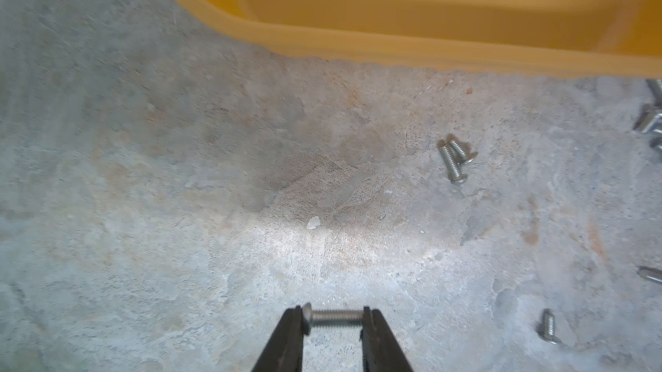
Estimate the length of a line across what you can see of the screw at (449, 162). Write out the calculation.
True span ~ 2.4 cm
Edge pixels: (440, 146), (461, 183)
Apparent span = sqrt((461 - 440)**2 + (183 - 146)**2) = 43 px
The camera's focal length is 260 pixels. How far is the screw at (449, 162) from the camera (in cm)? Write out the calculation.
Depth = focal length * true span / apparent span = 260 * 2.4 / 43 = 14.5 cm
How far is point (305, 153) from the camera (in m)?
0.154
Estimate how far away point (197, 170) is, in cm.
15.5
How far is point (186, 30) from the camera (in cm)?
14.4
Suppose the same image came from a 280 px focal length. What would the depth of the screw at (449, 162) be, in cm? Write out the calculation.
Depth = focal length * true span / apparent span = 280 * 2.4 / 43 = 15.6 cm
